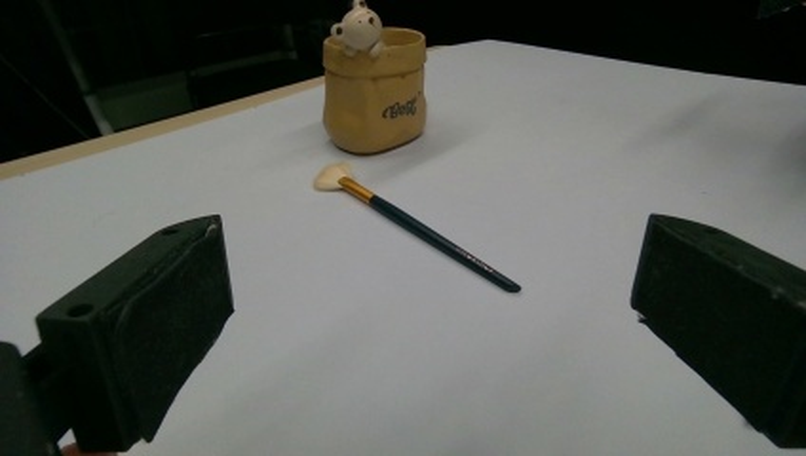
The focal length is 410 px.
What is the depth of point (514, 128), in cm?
35.7
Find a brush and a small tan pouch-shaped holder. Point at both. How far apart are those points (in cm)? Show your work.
Brush: at (333, 179), depth ~ 28.3 cm
Small tan pouch-shaped holder: at (377, 109), depth ~ 30.0 cm
Offset in the image plane ~ 6.1 cm
Depth offset = 30.0 - 28.3 = 1.7 cm
Total distance = sqrt(offset in the image plane**2 + depth offset**2) = sqrt(6.1**2 + 1.7**2) = 6.3 cm
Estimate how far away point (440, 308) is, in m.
0.191
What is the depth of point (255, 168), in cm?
31.1
